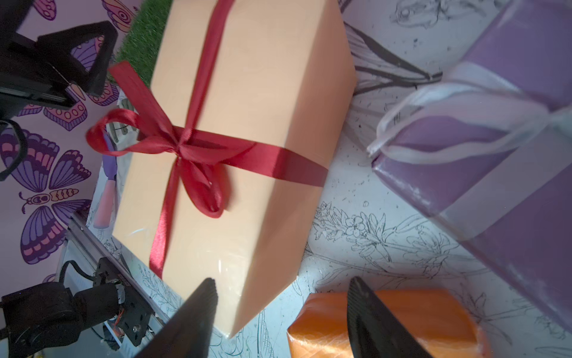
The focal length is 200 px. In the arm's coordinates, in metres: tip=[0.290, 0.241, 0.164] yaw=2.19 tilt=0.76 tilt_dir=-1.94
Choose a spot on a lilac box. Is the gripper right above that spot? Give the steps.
Lilac box: at (510, 191)
Going straight down, the gripper lands at: (344, 242)
Error right in the image ≈ 0.111 m
Error up in the image ≈ 0.046 m
Image right, in the arm's axes = (cos(yaw), sin(yaw)) = (cos(2.19), sin(2.19)) = (-0.580, 0.814)
Image up, in the arm's axes = (-sin(yaw), cos(yaw)) = (-0.814, -0.580)
Move = error right × image right + error up × image up = 0.111 × (-0.580, 0.814) + 0.046 × (-0.814, -0.580) = (-0.102, 0.064) m
Goal = tip + move = (0.290, 0.241) + (-0.102, 0.064) = (0.188, 0.305) m
Length of the move = √((-0.102)² + 0.064²) = 0.120 m
Lined up (within 0.02 m)? 0.120 ≥ 0.02, so no
